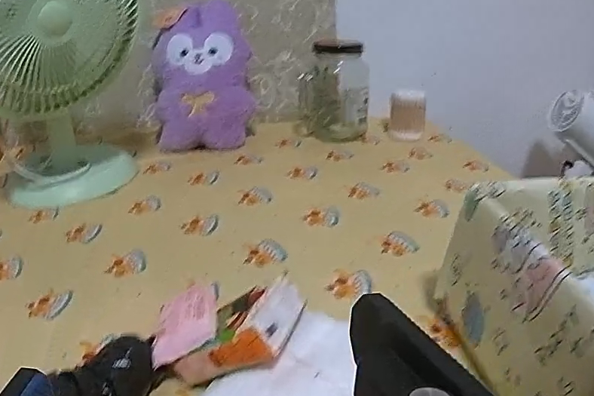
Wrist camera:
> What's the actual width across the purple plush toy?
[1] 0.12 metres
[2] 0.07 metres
1
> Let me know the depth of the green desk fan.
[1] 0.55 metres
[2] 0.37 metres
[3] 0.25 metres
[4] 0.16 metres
2
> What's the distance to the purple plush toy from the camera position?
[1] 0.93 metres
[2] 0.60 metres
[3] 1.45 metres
2
